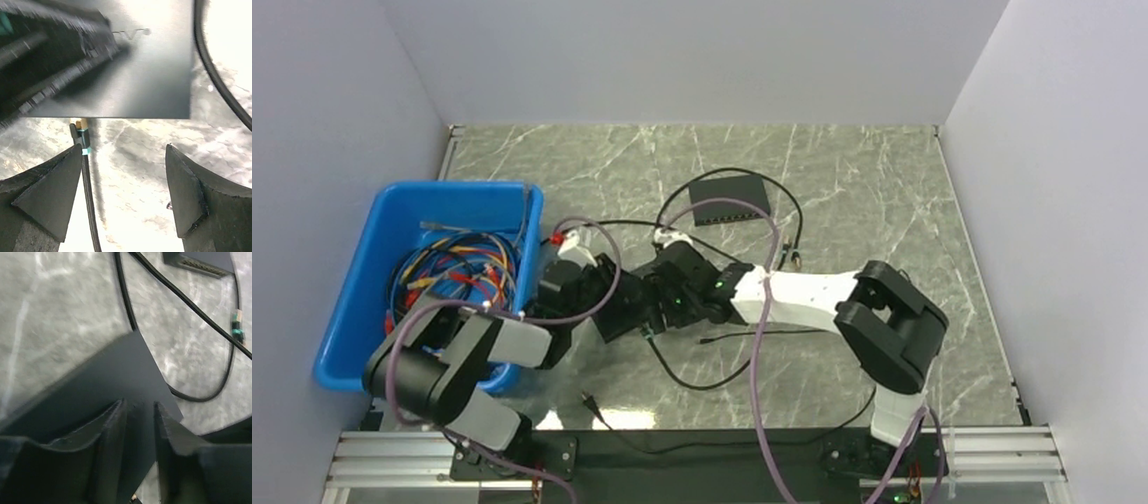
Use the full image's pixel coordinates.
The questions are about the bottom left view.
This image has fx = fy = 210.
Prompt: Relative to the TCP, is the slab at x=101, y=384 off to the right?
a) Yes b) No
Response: b) No

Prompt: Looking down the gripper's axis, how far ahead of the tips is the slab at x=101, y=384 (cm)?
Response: 1.0 centimetres

